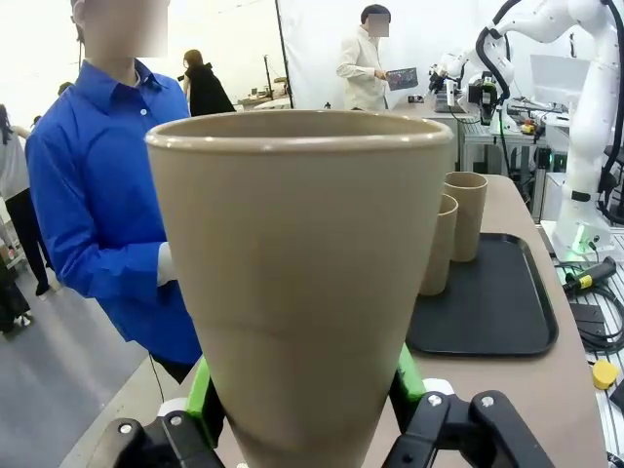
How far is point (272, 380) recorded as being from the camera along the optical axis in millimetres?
82

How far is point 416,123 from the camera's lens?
0.091 metres

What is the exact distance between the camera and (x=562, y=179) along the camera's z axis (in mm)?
1824

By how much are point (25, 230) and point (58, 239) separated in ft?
8.183

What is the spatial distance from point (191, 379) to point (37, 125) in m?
0.538

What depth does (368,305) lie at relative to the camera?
73mm

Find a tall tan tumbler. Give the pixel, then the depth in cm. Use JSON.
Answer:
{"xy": [303, 264], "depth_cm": 6.4}

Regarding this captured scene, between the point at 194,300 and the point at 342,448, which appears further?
the point at 342,448

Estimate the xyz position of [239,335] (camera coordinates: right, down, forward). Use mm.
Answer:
(-15, 21, 77)

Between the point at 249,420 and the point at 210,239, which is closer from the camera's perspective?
the point at 210,239

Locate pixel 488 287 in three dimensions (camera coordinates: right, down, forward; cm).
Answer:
(32.2, 8.3, 56.6)

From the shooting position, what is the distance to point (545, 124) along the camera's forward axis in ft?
6.421

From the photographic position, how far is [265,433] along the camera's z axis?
0.317 feet

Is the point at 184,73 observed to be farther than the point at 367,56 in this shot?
Yes

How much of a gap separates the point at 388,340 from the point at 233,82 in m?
5.337

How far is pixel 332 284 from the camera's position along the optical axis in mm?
67

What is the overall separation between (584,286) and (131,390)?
77.00 inches

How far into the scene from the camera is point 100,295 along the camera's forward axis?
59.0cm
